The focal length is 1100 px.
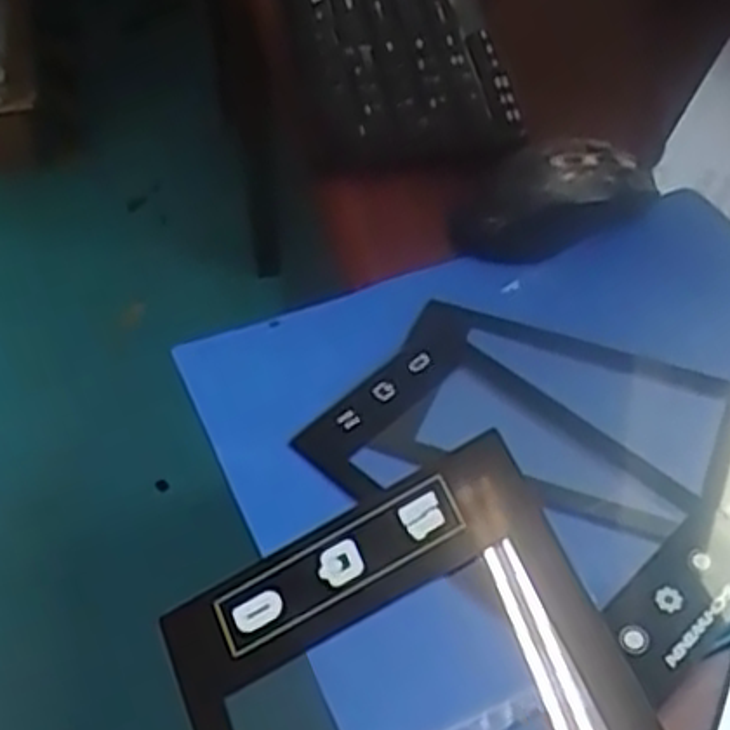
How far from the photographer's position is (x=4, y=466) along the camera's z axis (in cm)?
165.9

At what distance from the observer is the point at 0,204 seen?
1.496 meters

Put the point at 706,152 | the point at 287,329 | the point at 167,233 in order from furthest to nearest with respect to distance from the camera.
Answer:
the point at 167,233 → the point at 706,152 → the point at 287,329

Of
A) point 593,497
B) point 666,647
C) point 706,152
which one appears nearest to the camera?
point 666,647

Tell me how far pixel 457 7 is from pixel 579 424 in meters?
0.324

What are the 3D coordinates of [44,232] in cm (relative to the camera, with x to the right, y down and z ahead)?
(-42.7, -17.8, 148.5)

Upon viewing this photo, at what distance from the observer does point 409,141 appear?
0.626 meters

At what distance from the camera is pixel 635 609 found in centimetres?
44.2

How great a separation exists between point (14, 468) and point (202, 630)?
1.462m

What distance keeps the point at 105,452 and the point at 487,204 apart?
1169 mm

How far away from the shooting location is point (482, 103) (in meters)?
0.637

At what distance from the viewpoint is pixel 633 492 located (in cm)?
48.3

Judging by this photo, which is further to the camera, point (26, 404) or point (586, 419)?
point (26, 404)

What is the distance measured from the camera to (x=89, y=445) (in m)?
1.644

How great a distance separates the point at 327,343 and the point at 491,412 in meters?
0.091

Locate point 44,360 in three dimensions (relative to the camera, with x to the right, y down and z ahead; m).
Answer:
(-0.447, -0.006, 1.558)

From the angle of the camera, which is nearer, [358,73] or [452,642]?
[452,642]

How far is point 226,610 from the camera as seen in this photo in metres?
0.282

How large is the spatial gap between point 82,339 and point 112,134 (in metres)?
0.282

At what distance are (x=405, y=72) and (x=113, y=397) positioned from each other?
1046 millimetres

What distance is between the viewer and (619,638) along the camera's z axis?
43.3cm

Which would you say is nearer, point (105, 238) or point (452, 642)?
point (452, 642)

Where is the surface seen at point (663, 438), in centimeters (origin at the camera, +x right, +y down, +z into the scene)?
(13.9, 3.4, 50.6)
